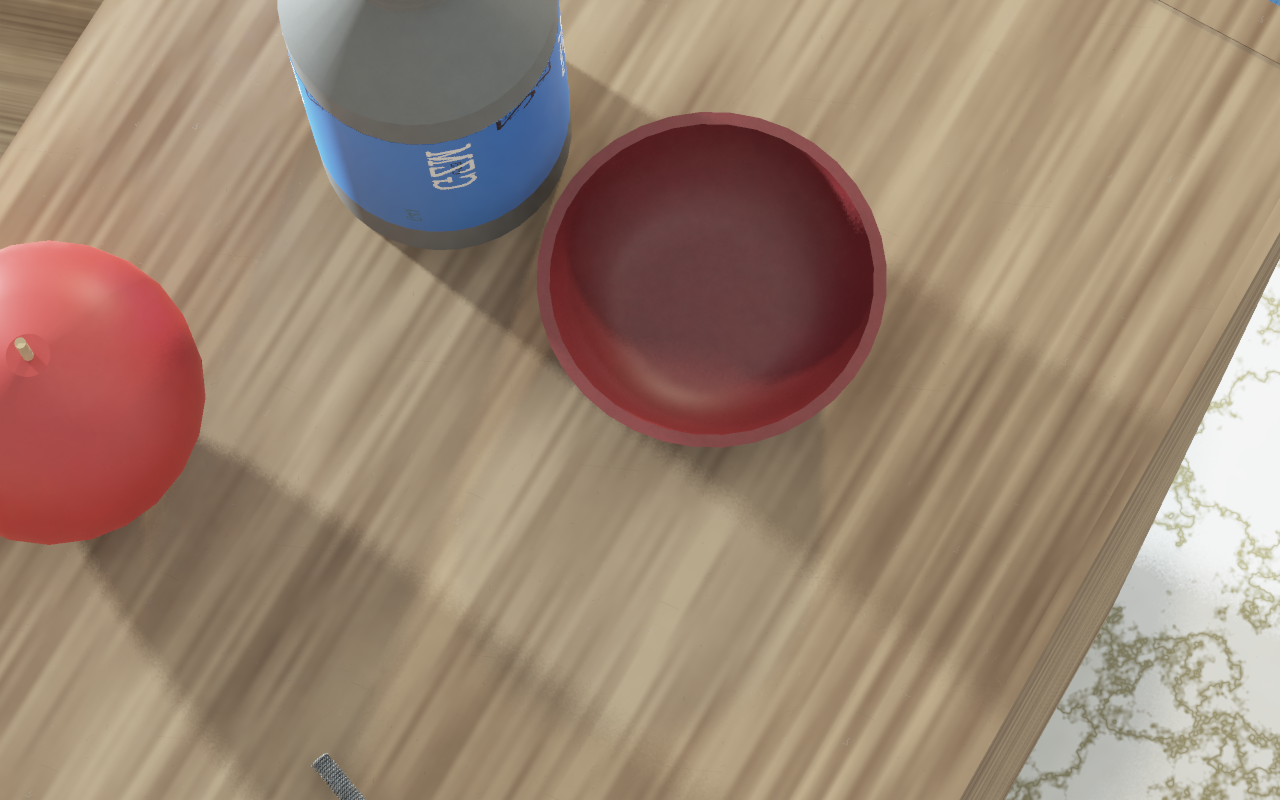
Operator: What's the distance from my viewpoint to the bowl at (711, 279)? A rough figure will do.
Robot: 920 millimeters
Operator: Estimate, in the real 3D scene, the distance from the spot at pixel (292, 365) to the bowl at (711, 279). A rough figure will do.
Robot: 101 millimeters
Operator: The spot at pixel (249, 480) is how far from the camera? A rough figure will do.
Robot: 913 millimeters
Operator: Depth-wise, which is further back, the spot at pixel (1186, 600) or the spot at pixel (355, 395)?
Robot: The spot at pixel (1186, 600)
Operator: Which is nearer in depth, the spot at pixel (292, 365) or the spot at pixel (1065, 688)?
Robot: The spot at pixel (292, 365)
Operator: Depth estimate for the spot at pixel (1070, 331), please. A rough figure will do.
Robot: 919 millimeters
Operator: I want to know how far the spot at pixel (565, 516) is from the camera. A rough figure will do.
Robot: 910 millimeters
